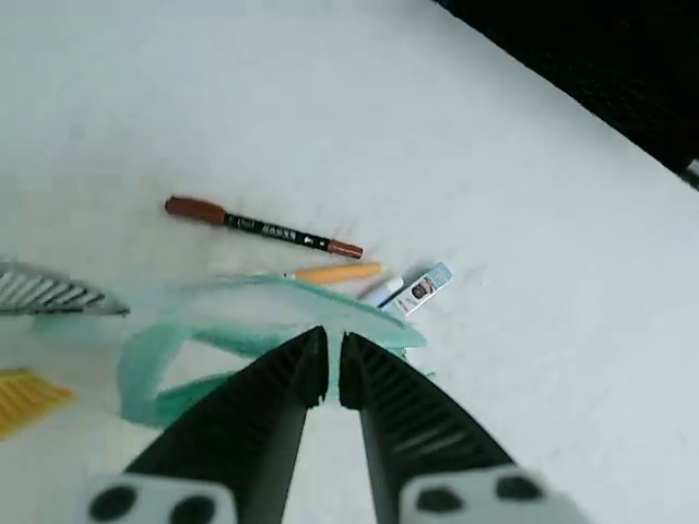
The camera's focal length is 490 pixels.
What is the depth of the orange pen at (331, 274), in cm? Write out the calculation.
Physical span ≈ 6.4 cm
Endpoints: (294, 278), (381, 270)
Apparent span = √((381 - 294)² + (278 - 270)²) = 87 px
Depth = focal length × physical span / apparent span = 490 × 6.4 / 87 = 36.0 cm
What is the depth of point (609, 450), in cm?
35.8
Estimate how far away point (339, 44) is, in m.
0.43
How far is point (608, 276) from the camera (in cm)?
40.4
